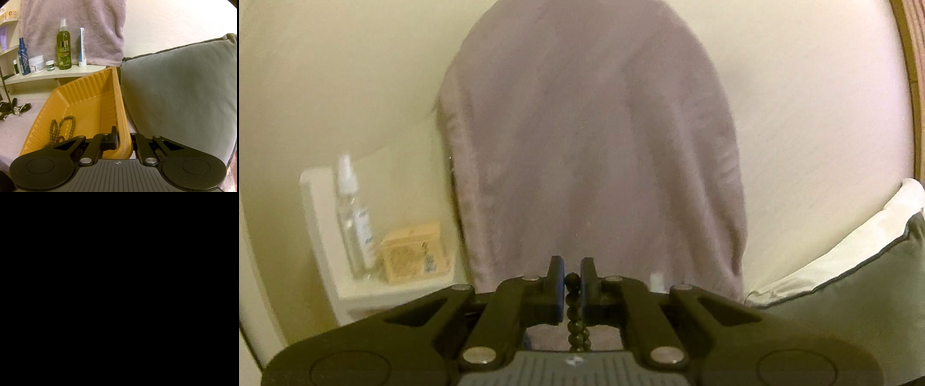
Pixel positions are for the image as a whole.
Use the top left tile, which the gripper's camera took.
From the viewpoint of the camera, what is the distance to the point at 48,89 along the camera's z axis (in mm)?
400

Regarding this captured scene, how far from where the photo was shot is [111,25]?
303 millimetres

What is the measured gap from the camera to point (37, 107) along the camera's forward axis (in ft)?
0.98

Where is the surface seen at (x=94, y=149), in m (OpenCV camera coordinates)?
(-0.016, 0.032, 0.068)

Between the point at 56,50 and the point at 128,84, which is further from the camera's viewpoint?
the point at 56,50

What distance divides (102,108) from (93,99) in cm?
5.1

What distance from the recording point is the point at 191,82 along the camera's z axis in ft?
0.52

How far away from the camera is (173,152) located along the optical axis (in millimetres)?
59

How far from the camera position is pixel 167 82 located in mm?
194

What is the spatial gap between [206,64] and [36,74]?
1.511 feet

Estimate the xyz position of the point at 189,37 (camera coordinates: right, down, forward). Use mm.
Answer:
(329, -301, 379)

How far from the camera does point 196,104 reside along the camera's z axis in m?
0.15

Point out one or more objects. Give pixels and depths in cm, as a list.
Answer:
- orange tray (123, 118): 12.5 cm

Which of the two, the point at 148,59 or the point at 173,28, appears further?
the point at 173,28

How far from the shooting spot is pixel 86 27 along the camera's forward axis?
0.965ft

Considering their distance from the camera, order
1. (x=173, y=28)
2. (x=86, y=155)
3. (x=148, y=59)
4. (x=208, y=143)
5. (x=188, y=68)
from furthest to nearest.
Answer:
(x=173, y=28)
(x=148, y=59)
(x=188, y=68)
(x=208, y=143)
(x=86, y=155)

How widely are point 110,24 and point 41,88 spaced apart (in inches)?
14.88

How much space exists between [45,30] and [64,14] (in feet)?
0.29
